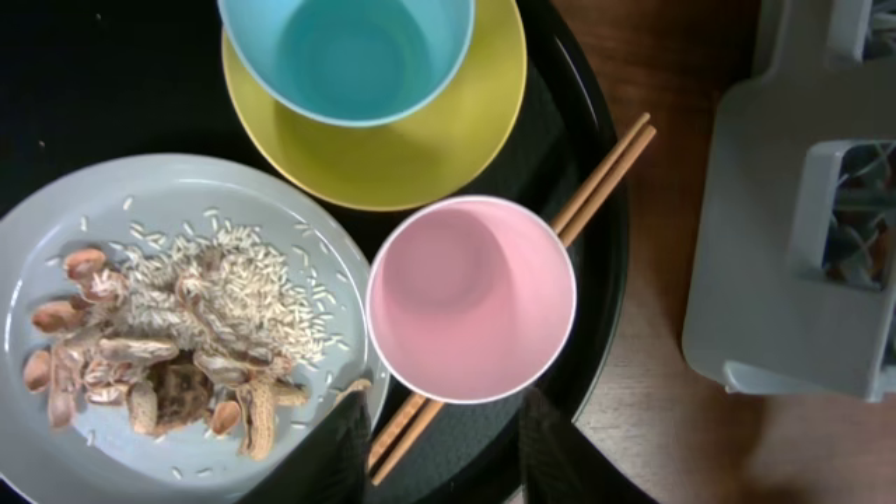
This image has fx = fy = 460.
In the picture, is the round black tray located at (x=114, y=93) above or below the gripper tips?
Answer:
above
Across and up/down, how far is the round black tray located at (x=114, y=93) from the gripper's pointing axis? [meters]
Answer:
left: 0.154 meters, up: 0.047 meters
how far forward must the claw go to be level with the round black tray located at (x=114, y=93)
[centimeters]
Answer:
about 14.8 centimeters
